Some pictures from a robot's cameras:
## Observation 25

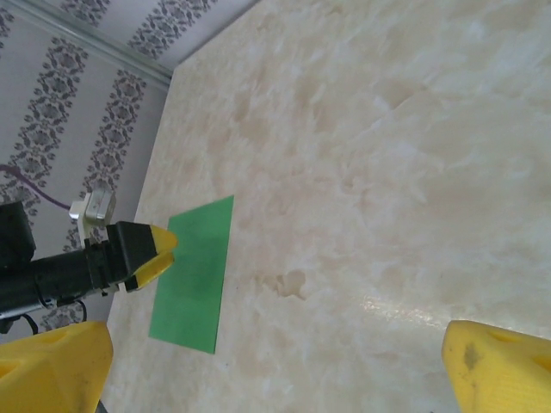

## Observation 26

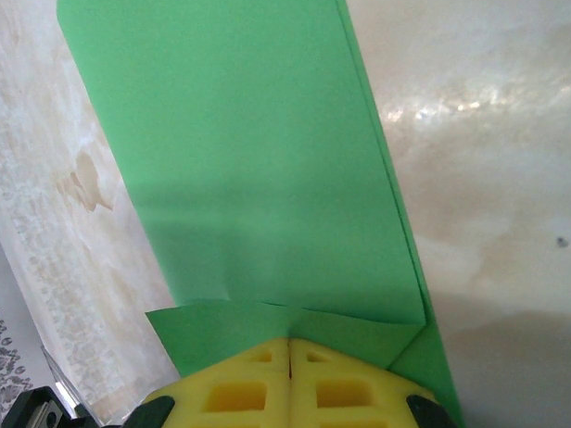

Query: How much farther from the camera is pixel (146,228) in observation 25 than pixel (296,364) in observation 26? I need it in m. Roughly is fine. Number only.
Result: 0.30
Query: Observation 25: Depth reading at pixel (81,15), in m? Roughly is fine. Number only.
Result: 0.69
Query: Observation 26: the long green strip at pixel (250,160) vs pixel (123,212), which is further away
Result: pixel (123,212)
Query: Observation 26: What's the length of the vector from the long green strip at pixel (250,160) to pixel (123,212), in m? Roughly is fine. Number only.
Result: 0.09
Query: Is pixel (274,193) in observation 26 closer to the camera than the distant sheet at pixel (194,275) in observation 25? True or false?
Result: True
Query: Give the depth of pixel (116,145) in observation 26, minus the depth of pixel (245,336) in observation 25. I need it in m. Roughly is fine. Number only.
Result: -0.23
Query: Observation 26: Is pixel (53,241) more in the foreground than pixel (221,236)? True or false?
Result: False
